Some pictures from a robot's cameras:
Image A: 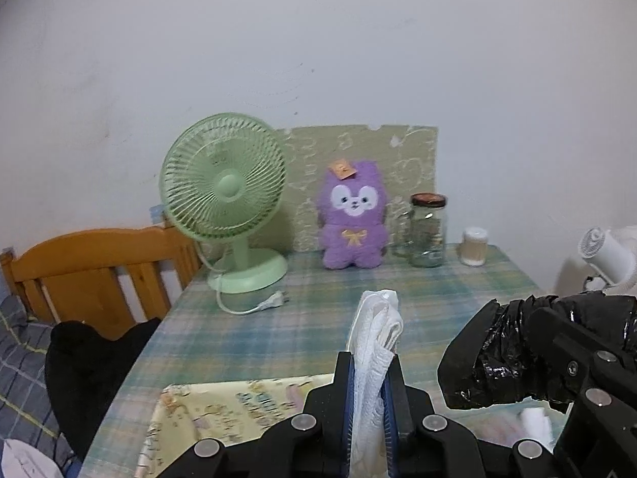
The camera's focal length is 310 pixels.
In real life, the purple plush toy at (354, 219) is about 20.9 centimetres long.
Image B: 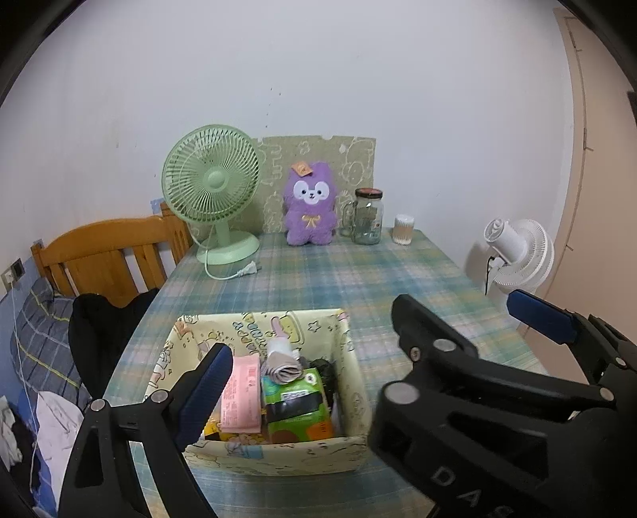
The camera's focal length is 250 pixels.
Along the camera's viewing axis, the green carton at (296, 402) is 19.3 centimetres out.
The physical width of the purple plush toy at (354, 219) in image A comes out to 12.8 centimetres.
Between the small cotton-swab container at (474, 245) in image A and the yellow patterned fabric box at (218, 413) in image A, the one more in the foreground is the yellow patterned fabric box.
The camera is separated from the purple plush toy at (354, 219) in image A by 59.3 centimetres.
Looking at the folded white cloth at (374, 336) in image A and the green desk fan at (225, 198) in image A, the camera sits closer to the folded white cloth.
